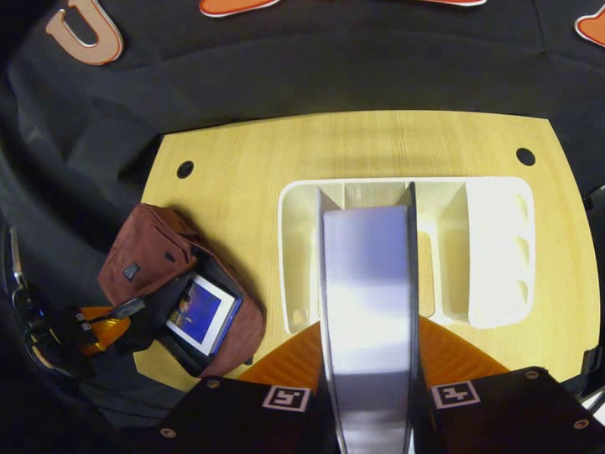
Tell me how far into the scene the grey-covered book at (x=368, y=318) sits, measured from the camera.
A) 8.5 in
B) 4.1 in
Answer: B
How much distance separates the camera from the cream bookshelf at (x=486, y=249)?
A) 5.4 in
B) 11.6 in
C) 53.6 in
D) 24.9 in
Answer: B
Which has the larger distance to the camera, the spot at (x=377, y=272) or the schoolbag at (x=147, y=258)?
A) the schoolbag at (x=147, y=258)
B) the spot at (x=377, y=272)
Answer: A
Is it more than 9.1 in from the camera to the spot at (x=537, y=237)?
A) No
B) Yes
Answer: B
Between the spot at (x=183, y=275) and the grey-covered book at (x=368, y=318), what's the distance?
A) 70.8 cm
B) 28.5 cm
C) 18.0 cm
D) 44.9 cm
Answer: D
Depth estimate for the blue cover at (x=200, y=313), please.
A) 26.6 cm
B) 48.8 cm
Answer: B
